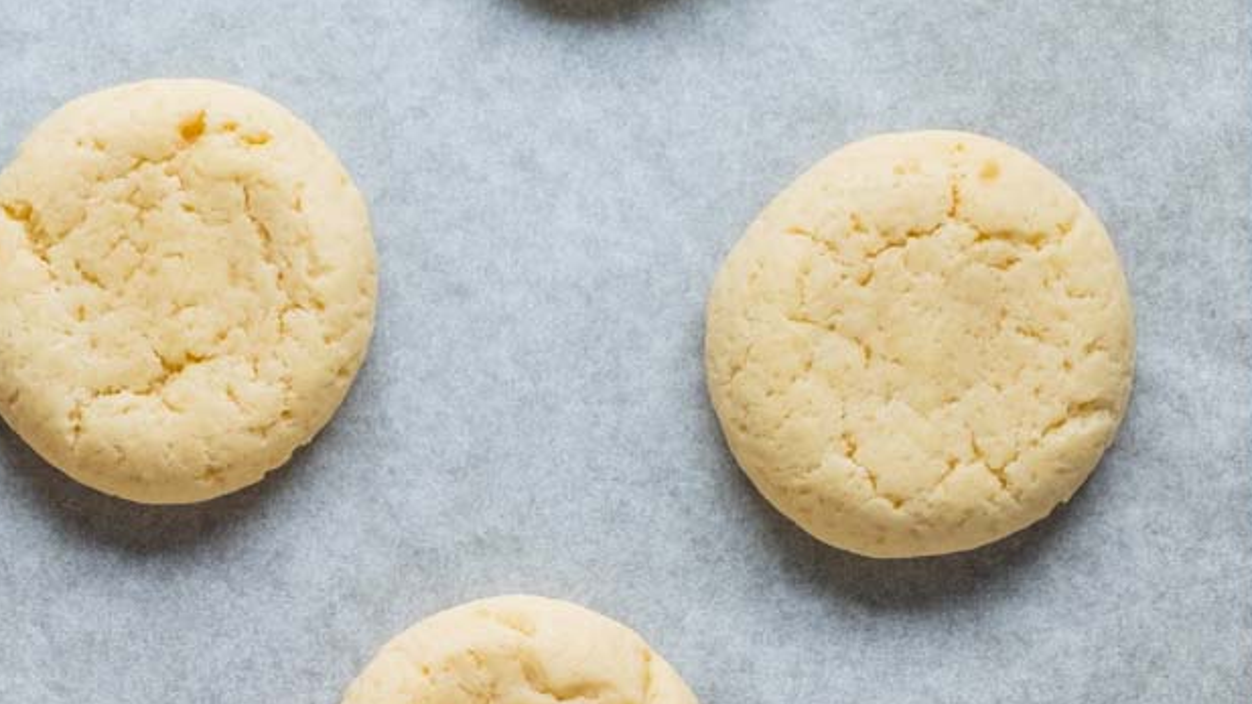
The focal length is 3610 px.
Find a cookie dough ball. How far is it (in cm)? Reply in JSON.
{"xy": [922, 343], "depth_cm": 55.4}
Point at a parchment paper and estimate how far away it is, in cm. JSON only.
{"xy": [177, 666], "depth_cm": 56.2}
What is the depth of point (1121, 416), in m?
0.557
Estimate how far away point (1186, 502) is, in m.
0.561
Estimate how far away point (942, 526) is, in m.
0.554
